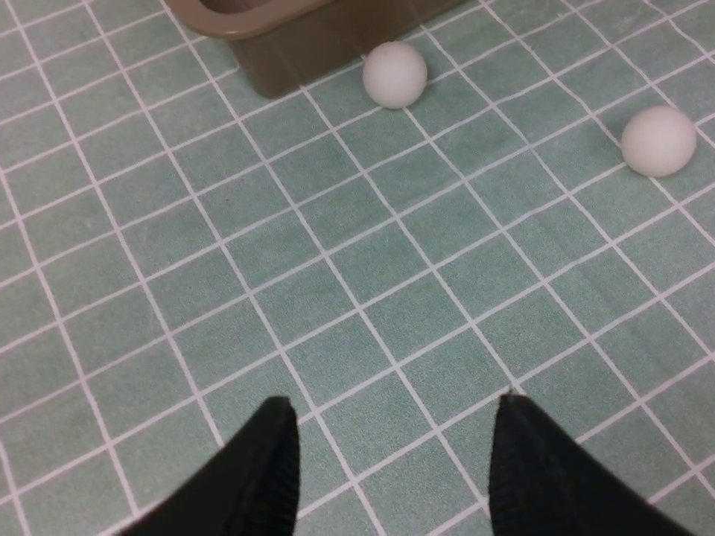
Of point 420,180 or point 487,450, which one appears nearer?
point 487,450

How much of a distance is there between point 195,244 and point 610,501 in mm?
336

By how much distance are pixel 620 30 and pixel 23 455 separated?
43.8 cm

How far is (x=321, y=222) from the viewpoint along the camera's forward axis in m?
0.392

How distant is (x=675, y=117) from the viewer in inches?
14.43

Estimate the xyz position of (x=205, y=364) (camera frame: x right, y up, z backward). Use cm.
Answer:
(-7.9, -5.0, -35.4)

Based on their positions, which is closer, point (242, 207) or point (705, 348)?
point (705, 348)

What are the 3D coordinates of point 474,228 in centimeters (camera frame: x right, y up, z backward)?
(6.7, 2.3, -38.4)

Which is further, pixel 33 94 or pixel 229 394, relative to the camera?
pixel 33 94

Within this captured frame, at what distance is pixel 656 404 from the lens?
0.329 meters

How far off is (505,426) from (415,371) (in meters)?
0.243

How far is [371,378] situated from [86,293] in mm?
166

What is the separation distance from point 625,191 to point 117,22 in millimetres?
360

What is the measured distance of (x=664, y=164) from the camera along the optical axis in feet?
1.222

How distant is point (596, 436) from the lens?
1.061ft

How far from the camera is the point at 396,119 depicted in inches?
16.73

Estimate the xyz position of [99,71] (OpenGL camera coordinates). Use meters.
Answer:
(-0.172, 0.132, -0.459)

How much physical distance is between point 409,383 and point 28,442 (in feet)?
0.627

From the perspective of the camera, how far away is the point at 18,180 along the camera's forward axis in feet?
1.375

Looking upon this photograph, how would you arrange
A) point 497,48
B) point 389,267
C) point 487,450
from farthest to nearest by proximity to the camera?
point 497,48
point 389,267
point 487,450

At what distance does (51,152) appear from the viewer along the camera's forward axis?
1.404 feet

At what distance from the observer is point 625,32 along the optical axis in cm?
44.8

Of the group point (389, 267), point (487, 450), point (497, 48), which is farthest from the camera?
point (497, 48)
